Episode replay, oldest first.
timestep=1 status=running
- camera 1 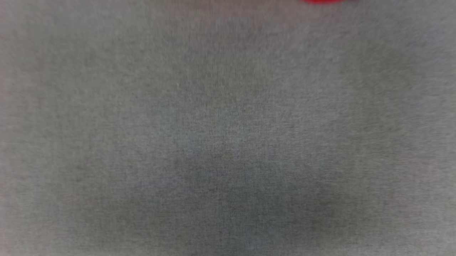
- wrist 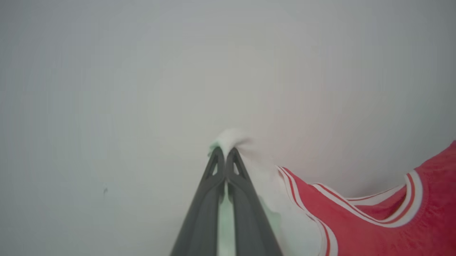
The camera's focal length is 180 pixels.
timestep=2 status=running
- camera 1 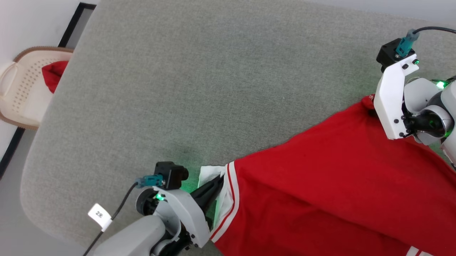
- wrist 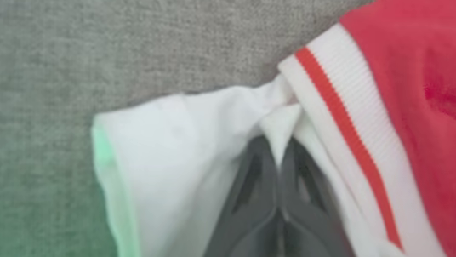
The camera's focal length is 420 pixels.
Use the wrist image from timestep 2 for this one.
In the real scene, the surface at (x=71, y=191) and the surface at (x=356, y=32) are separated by 7.8 cm, point to point.
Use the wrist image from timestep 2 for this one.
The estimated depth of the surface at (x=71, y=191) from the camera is 9.1 cm.
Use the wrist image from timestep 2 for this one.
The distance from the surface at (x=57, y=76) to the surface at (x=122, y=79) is 1.3 cm.
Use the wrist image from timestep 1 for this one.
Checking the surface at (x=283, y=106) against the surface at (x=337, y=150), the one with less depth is the surface at (x=337, y=150).
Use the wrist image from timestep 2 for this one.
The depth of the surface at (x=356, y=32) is 10.9 cm.
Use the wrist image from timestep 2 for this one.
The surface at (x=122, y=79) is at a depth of 9.8 cm.
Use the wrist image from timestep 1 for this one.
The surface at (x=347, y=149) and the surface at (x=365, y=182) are 6.7 cm apart.
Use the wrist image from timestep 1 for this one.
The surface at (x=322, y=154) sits 24.5 cm from the camera.
